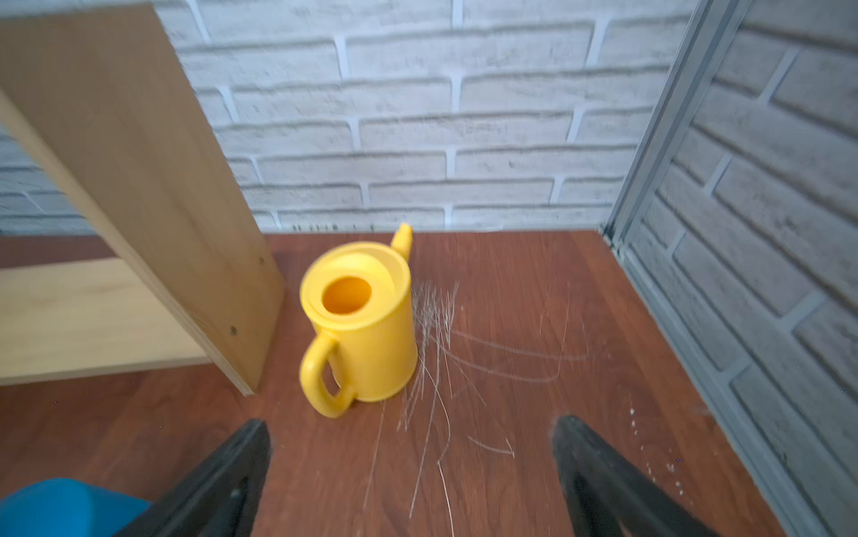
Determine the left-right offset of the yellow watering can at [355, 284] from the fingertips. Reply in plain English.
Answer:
5.5 centimetres left, more or less.
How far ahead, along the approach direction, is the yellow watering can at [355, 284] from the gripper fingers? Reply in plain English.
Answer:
The yellow watering can at [355, 284]: 17.5 centimetres.
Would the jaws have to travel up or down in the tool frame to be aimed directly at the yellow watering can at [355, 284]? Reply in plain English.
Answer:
It's down in the gripper's frame.
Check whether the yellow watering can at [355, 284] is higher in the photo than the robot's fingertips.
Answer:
Yes.
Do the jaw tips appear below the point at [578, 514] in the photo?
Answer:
No.
